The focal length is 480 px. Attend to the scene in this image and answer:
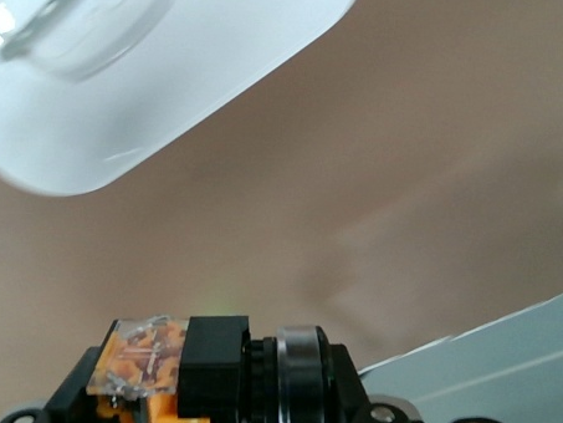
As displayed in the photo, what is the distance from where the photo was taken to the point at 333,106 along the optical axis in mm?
513

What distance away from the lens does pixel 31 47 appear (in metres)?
0.301

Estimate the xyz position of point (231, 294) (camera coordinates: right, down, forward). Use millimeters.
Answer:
(-77, 126, 737)

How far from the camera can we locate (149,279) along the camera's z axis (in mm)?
709

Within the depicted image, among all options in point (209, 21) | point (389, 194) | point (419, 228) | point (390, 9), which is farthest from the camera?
point (419, 228)

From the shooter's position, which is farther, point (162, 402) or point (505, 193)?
point (505, 193)

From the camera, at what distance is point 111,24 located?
0.293m

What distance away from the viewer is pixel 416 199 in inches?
23.83

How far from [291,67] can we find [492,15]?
0.192 m

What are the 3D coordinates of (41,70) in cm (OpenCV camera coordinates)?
(-16.4, -9.6, 31.3)

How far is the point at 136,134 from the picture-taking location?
1.173 feet

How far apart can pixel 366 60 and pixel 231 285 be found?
15.38 inches

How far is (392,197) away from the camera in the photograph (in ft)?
1.973

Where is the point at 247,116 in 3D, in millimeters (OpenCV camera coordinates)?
(-37, -103, 518)

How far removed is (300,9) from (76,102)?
0.171m

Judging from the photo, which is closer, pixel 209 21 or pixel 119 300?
pixel 209 21

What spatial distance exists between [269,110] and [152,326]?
39.5 cm

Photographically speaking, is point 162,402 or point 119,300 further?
point 119,300

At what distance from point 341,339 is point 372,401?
2.381 feet

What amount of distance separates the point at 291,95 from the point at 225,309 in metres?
0.393

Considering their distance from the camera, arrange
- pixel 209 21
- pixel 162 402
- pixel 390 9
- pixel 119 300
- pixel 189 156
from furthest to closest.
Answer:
pixel 119 300 → pixel 189 156 → pixel 390 9 → pixel 209 21 → pixel 162 402

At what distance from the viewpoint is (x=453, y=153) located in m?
0.557

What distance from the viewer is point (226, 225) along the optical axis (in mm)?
633
